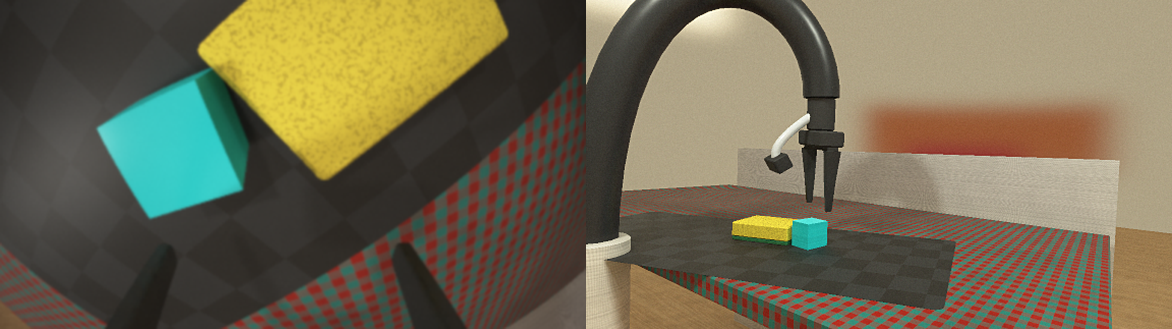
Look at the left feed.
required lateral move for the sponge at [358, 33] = Right.
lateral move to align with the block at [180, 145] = 3.3 centimeters to the left.
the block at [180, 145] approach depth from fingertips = 1.3 centimeters.
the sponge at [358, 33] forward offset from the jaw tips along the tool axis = 2.5 centimeters.
